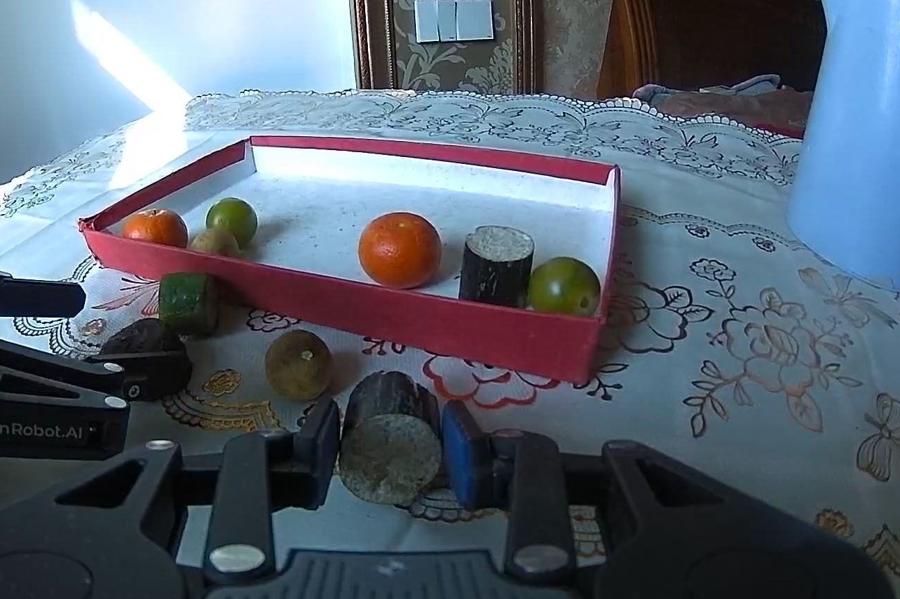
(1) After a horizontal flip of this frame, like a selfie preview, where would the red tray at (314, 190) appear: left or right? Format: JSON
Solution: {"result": "right"}
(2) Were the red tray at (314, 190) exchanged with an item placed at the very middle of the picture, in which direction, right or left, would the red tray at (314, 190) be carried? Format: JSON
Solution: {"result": "right"}
